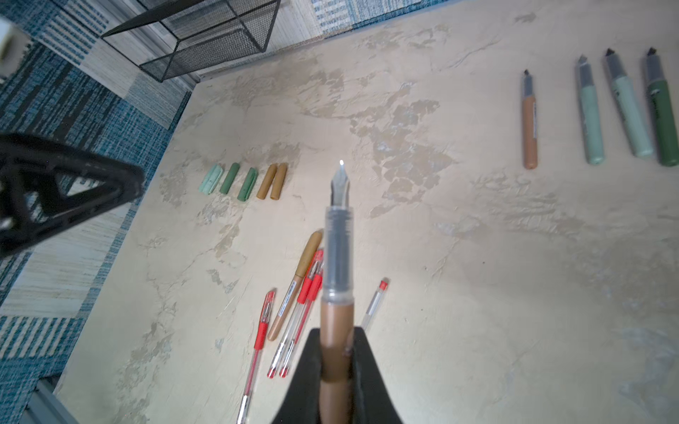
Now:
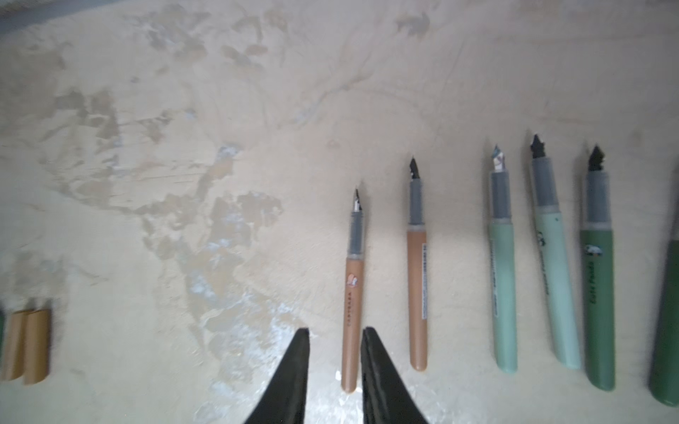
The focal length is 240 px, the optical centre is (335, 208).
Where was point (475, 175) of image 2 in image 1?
[569, 74]
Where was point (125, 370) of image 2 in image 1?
[328, 192]
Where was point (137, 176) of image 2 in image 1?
[351, 101]
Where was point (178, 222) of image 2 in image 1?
[373, 119]
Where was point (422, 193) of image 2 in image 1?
[532, 83]
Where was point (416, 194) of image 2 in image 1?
[529, 84]
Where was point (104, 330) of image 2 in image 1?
[318, 173]
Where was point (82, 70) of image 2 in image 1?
[327, 63]
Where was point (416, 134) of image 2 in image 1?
[528, 62]
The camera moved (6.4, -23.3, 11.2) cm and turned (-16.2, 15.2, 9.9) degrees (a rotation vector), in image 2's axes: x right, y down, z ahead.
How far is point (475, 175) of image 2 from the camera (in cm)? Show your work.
In image 1: (569, 74)
Lens distortion: small, but non-square pixels can throw off triangulation
Estimated depth: about 15.3 cm
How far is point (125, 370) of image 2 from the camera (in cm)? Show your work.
In image 1: (328, 192)
Lens distortion: small, but non-square pixels can throw off triangulation
Estimated depth: about 19.9 cm
